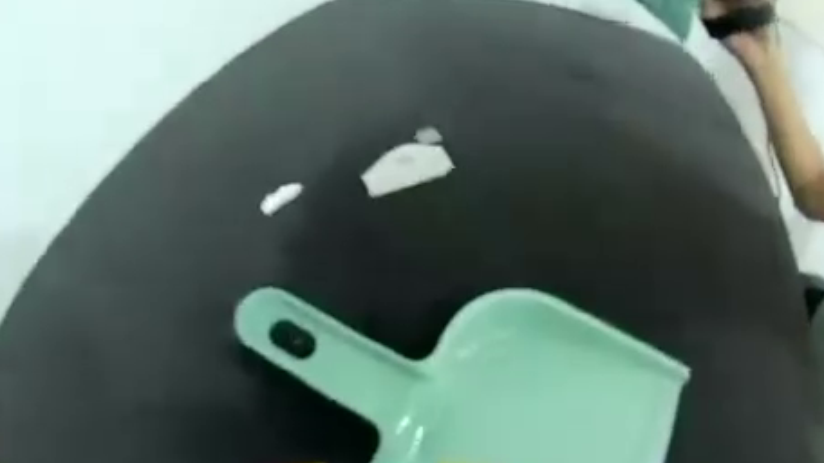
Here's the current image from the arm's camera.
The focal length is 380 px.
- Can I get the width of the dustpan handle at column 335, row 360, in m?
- It's about 0.027 m across.
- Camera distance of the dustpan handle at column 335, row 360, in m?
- About 0.145 m.
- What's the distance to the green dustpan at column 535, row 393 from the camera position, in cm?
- Roughly 15.3 cm.
